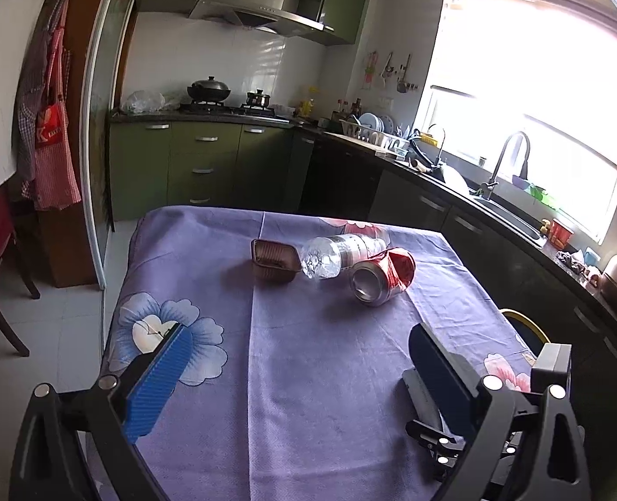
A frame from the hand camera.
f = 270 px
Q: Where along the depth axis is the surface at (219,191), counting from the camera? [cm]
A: Approximately 179.1 centimetres
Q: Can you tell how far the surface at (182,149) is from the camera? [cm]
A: Approximately 149.4 centimetres
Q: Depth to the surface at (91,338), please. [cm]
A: Approximately 83.6 centimetres
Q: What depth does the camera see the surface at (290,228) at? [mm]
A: Approximately 494 millimetres
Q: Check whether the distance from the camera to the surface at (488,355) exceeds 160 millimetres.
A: Yes
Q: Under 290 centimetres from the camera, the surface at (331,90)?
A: Yes
